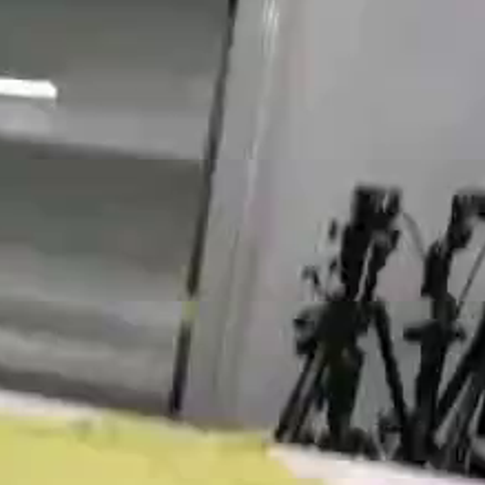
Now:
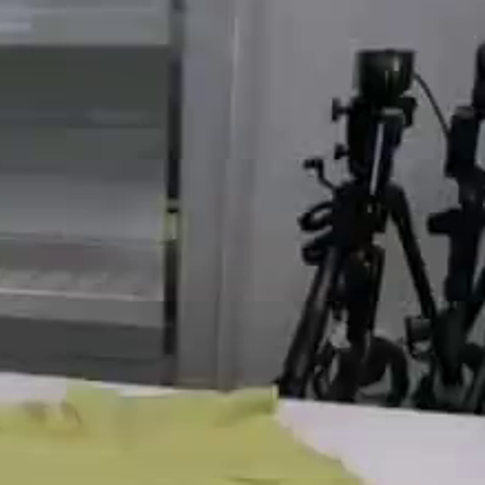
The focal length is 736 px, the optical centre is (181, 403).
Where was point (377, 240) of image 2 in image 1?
[360, 342]
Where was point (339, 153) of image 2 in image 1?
[333, 266]
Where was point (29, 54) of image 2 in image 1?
[75, 153]
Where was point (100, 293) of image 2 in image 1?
[117, 360]
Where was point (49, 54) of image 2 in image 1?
[92, 155]
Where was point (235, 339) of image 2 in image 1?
[225, 421]
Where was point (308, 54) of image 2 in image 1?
[314, 182]
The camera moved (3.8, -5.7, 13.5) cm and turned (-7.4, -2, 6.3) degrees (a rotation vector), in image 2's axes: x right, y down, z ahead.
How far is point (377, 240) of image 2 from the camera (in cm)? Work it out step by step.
Same point in image 1: (360, 342)
Lens distortion: small
With the camera's turn undone = (360, 342) rotated by (7.4, 2, -6.3) degrees = (378, 222)
Parallax in y = 222 - 240 = -18 px
Pixels from centre = 222 - 403 = -181 px
Depth = (focal length · move down - pixels from centre · move ahead) / parallax = (736 · (-5.7) - (-181) · 13.5) / (-18) = (-4195.2 - (-2443.5)) / (-18) = -1751.7 / (-18) = 97.3 cm
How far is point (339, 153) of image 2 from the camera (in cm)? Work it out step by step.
Same point in image 1: (333, 266)
Lens distortion: small
With the camera's turn undone = (333, 266) rotated by (7.4, 2, -6.3) degrees = (344, 145)
Parallax in y = 145 - 153 = -8 px, too small to triangulate
Depth by eye ≈ 108.2 cm
